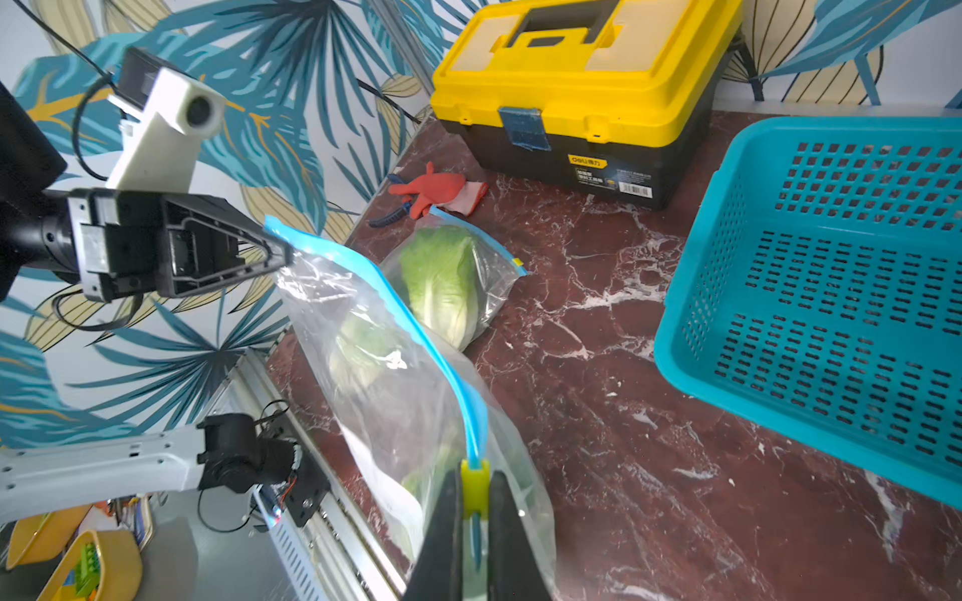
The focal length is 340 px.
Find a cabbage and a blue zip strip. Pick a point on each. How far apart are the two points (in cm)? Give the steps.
Cabbage: at (436, 259), depth ~ 47.4 cm
Blue zip strip: at (446, 216), depth ~ 56.2 cm
Offset across the image ~ 7.7 cm
Depth offset = 56.2 - 47.4 = 8.8 cm
Distance = sqrt(offset across the image**2 + depth offset**2) = sqrt(7.7**2 + 8.8**2) = 11.7 cm
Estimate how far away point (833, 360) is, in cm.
31.3
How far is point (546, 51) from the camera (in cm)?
40.2
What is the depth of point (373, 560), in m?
0.446
